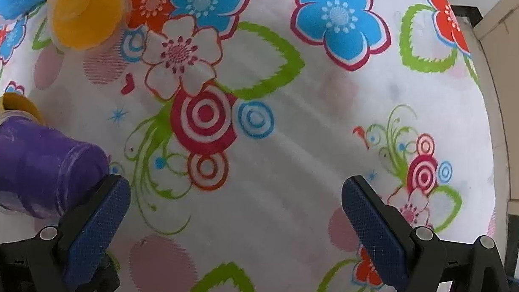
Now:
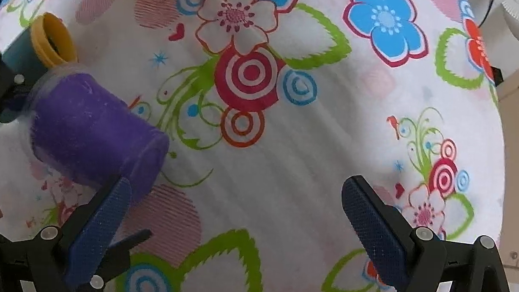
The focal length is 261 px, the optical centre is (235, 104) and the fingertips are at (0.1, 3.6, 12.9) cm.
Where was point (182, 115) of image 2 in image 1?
[151, 169]
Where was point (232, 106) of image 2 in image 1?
[194, 152]
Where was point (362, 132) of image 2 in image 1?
[328, 151]
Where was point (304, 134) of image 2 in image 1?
[269, 166]
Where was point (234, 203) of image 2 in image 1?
[217, 242]
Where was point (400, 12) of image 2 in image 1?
[354, 2]
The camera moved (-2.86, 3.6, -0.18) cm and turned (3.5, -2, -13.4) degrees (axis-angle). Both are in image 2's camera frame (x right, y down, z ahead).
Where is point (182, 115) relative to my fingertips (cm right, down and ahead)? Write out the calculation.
In image 1: (151, 169)
Lens distortion: small
Without the rotation = (151, 169) rotated by (-3.5, 2, 13.4) degrees = (145, 165)
Disparity in y = 165 − 115 = 50 px
Pixels from centre = 165 − 104 = 61 px
Depth = (focal length × move down − pixels from centre × move ahead) ÷ disparity = (261 × 3.6 − 61 × (-0.18)) ÷ 50 = (939.6 − (-10.98)) ÷ 50 = 950.58 ÷ 50 = 19.0 cm
Right of the camera = (x − centre x) × depth ÷ focal length = (182 − 235) × 19.0 ÷ 261 = -3.9 cm
Down from the camera = (y − centre y) × depth ÷ focal length = (115 − 104) × 19.0 ÷ 261 = 0.8 cm
From the fingertips = (right, down, depth) − fingertips = (-3.9, 0.8, 19.0) − (0.1, 3.6, 12.9) = (-4.0, -2.8, 6.1) cm
Between the fingers? no
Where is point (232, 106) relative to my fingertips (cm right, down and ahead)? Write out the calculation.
In image 1: (194, 152)
Lens distortion: small
Without the rotation = (194, 152) rotated by (-3.5, 2, 13.4) degrees = (191, 158)
Disparity in y = 158 − 106 = 52 px
Pixels from centre = 158 − 104 = 54 px
Depth = (focal length × move down − pixels from centre × move ahead) ÷ disparity = (261 × 3.6 − 54 × (-0.18)) ÷ 52 = (939.6 − (-9.72)) ÷ 52 = 949.32 ÷ 52 = 18.3 cm
Right of the camera = (x − centre x) × depth ÷ focal length = (232 − 235) × 18.3 ÷ 261 = -0.2 cm
Down from the camera = (y − centre y) × depth ÷ focal length = (106 − 104) × 18.3 ÷ 261 = 0.1 cm
From the fingertips = (right, down, depth) − fingertips = (-0.2, 0.1, 18.3) − (0.1, 3.6, 12.9) = (-0.3, -3.5, 5.4) cm
Between the fingers? no
